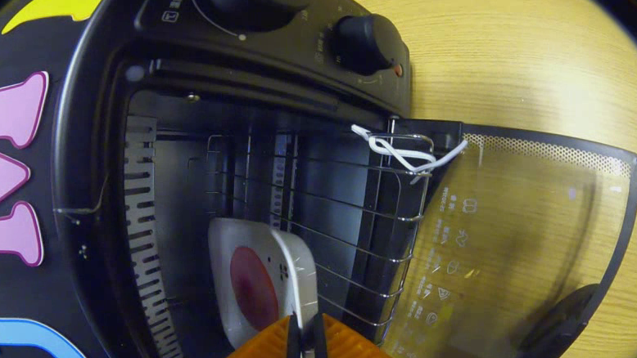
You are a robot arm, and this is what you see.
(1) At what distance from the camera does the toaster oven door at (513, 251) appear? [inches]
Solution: Around 5 in
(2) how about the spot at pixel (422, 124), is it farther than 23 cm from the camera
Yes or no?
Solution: No
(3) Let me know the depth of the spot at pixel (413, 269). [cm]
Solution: Around 18 cm
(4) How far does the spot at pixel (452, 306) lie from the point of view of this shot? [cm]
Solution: Around 16 cm
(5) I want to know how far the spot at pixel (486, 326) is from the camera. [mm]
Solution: Around 137 mm
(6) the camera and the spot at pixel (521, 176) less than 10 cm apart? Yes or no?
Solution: No
